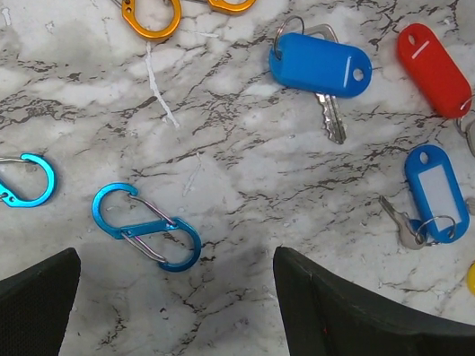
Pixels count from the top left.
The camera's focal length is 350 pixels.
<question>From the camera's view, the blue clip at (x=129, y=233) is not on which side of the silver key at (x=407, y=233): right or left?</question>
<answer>right</answer>
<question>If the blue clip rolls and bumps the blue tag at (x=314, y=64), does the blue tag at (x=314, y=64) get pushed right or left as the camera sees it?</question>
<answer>right</answer>
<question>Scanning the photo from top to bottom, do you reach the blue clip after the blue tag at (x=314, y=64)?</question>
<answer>yes</answer>
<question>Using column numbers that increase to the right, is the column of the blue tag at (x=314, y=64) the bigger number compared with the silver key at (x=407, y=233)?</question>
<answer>no</answer>
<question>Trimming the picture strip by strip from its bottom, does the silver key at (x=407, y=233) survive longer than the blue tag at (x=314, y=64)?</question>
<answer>no</answer>
